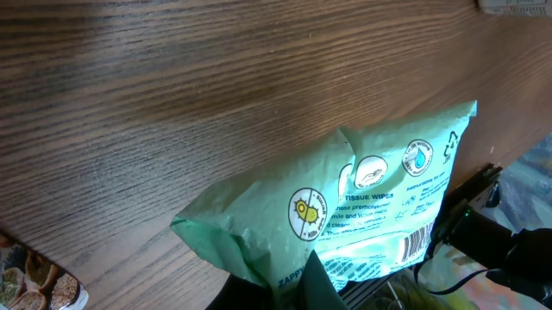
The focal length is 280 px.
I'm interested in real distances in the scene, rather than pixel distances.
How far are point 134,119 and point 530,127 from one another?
686mm

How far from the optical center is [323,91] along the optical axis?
195 millimetres

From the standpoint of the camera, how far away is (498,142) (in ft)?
1.525

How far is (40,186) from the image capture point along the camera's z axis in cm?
12.4

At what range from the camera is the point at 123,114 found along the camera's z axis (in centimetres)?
13.0

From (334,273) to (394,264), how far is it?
0.031 m

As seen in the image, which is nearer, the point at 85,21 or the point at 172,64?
the point at 85,21

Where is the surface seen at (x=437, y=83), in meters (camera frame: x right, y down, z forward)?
(0.159, -0.072, 0.275)

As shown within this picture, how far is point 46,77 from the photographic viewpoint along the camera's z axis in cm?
10.9

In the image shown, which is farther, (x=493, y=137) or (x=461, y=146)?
(x=493, y=137)

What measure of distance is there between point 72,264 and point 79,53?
110 mm

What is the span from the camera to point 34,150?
11.7cm

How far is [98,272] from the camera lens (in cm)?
15.8

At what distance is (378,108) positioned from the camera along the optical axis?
0.239m

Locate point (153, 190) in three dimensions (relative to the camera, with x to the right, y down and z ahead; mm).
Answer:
(-69, 20, 156)

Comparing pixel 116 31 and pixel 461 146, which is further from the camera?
pixel 461 146

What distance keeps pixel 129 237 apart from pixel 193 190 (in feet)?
0.143
